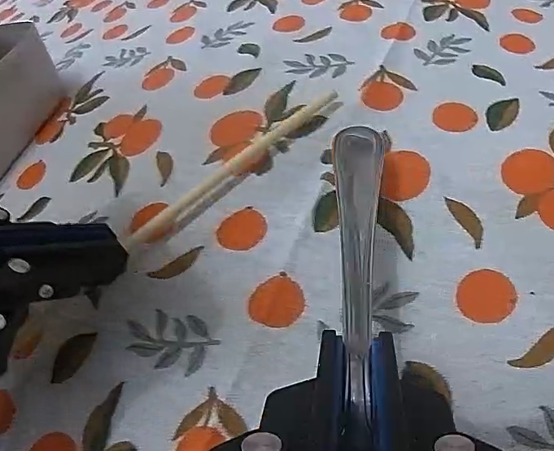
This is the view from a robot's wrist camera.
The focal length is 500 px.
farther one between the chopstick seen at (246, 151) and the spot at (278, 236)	chopstick seen at (246, 151)
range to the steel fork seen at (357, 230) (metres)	0.156
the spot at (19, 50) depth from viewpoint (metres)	0.255
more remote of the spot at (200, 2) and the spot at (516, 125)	spot at (200, 2)
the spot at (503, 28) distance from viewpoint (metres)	0.253
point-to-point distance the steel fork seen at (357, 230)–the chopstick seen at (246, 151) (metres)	0.086
